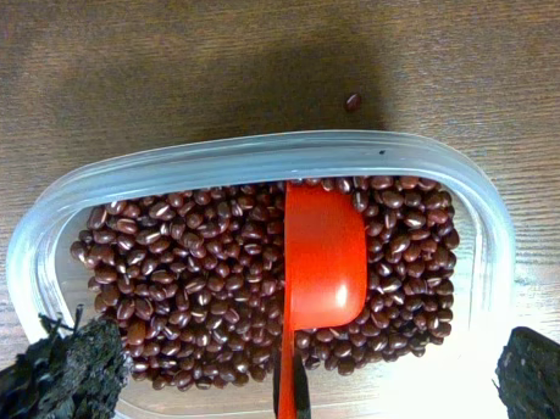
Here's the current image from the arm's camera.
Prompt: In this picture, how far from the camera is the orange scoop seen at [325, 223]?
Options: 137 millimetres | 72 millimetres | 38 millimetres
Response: 137 millimetres

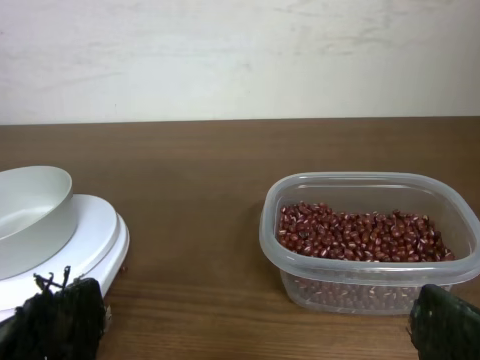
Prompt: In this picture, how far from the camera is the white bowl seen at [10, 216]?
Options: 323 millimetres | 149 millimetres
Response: 323 millimetres

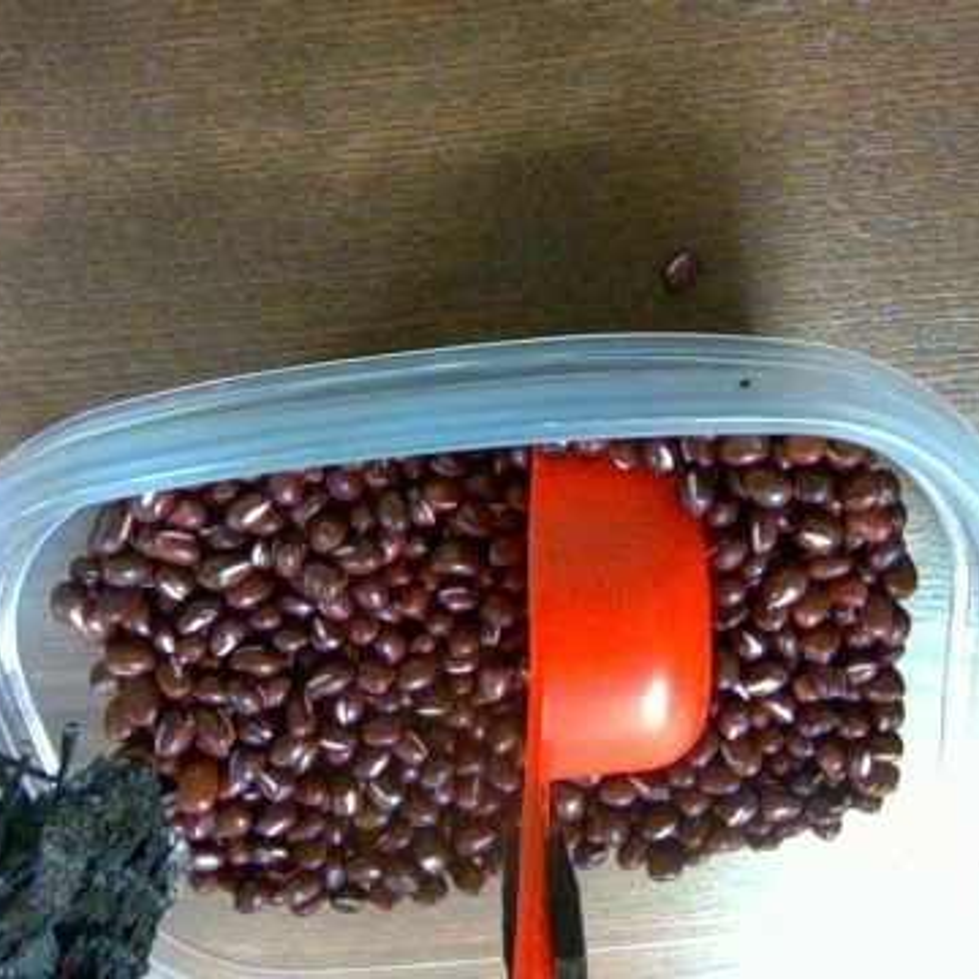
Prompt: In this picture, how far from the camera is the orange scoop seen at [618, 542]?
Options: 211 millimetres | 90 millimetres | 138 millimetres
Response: 138 millimetres

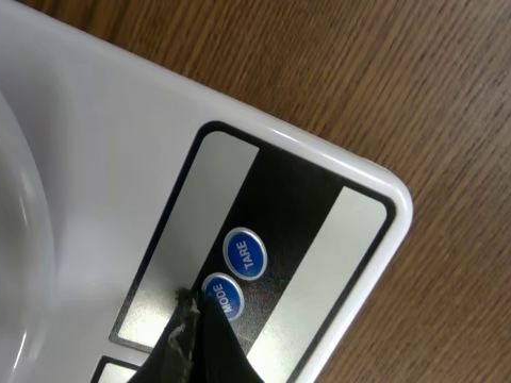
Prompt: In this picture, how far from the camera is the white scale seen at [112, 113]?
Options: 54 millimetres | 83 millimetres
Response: 83 millimetres

